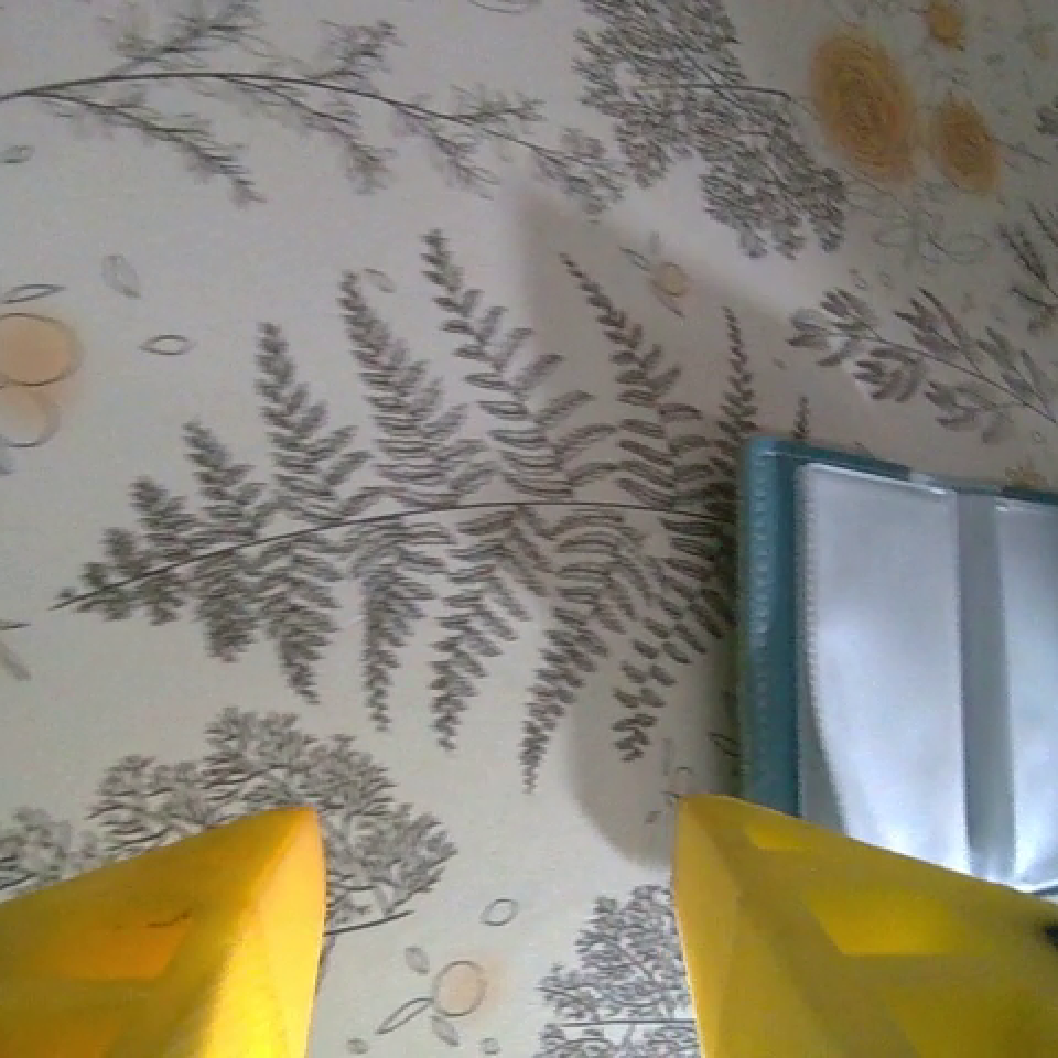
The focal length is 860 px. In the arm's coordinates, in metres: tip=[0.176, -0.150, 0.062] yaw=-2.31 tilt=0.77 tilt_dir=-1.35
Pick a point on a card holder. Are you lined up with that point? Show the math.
Card holder: pixel (768, 640)
Spot straight below the gripper: (342, 789)
Gap right in the image ≈ 0.081 m
Gap up in the image ≈ 0.024 m
Image right, in the arm's axes = (cos(yaw), sin(yaw)) = (cos(-2.31), sin(-2.31)) = (-0.674, -0.739)
Image up, in the arm's axes = (-sin(yaw), cos(yaw)) = (0.739, -0.674)
Move = gap right × image right + gap up × image up = 0.081 × (-0.674, -0.739) + 0.024 × (0.739, -0.674) = (-0.037, -0.076) m
Target = tip + move = (0.176, -0.150) + (-0.037, -0.076) = (0.139, -0.226) m
Distance to move = √((-0.037)² + (-0.076)²) = 0.085 m
Lined up (within 0.02 m)? 0.085 ≥ 0.02, so no
